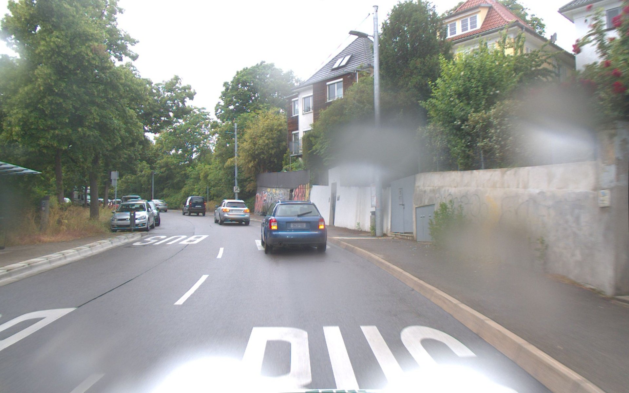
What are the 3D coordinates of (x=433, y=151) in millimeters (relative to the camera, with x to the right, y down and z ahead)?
(3497, -1213, 16190)

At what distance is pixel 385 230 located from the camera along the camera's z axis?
2046 cm

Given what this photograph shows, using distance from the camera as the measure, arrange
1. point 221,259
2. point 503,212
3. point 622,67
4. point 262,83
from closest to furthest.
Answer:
point 622,67
point 503,212
point 221,259
point 262,83

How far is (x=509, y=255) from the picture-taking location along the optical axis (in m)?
10.7

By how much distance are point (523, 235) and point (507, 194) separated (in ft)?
3.69

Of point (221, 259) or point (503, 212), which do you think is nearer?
point (503, 212)

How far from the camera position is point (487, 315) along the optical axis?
6.05m

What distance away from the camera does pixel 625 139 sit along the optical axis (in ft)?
24.8

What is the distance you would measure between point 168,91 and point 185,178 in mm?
49112

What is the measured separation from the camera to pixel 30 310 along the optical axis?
7.41m

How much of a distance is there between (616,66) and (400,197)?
11.9 m

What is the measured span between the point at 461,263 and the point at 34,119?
16645 millimetres

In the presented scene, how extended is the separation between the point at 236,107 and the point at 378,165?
50559 millimetres

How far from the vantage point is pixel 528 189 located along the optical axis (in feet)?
33.5

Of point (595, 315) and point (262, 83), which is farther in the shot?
point (262, 83)

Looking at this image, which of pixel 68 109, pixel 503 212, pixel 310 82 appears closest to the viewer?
pixel 503 212

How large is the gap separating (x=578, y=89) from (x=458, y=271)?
387 centimetres

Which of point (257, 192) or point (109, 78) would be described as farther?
point (257, 192)

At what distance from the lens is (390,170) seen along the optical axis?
2038 cm

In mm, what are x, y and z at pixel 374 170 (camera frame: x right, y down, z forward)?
(2133, -838, 20556)

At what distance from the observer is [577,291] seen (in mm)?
7847

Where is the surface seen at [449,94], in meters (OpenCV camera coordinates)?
(3.45, -2.50, 14.04)

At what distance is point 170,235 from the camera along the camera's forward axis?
72.9 feet
